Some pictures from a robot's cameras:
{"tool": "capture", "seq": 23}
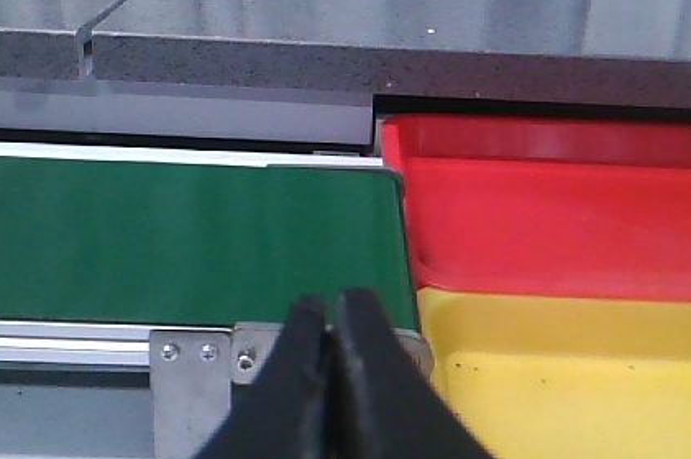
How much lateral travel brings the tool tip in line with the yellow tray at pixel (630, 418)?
5.4 inches to the right

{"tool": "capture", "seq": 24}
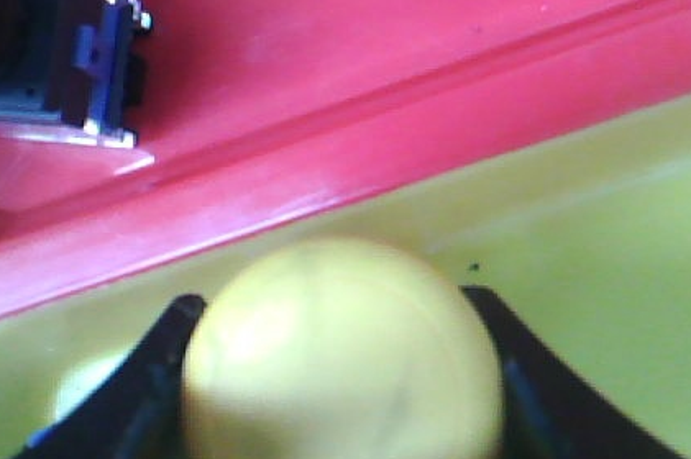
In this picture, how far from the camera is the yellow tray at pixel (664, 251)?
Around 6.5 inches

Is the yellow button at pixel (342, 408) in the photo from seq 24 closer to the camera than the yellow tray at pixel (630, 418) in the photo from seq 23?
Yes

